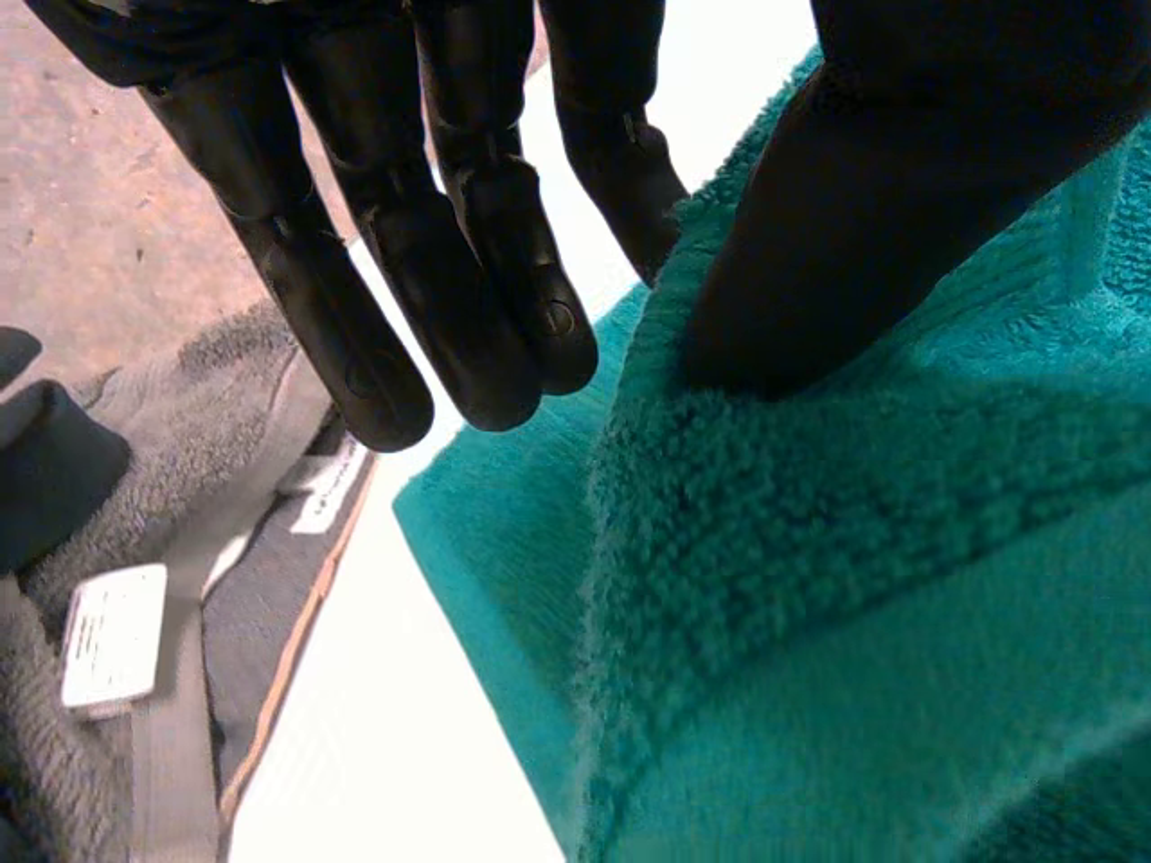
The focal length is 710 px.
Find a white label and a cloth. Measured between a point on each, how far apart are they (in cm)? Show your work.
White label: pixel (117, 606), depth ≈ 21.5 cm
Cloth: pixel (189, 409), depth ≈ 25.9 cm
Offset across the image ≈ 6.3 cm
Depth offset = 25.9 − 21.5 = 4.4 cm
Total distance = √(offset across the image² + depth offset²) = √(6.3² + 4.4²) = 7.7 cm
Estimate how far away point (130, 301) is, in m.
0.535
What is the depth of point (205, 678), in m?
0.220
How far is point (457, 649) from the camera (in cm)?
19.1
